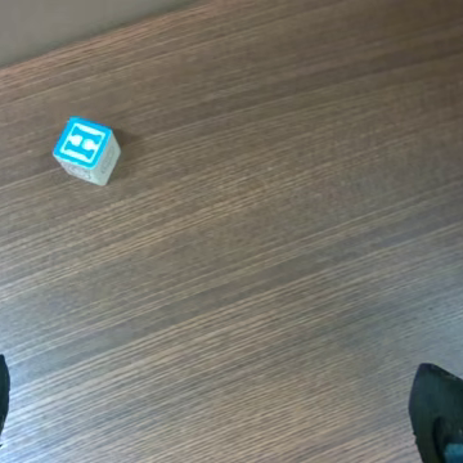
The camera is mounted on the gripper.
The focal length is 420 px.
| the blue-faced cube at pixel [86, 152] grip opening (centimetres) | 4.0 |
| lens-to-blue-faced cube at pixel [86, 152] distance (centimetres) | 27.1 |
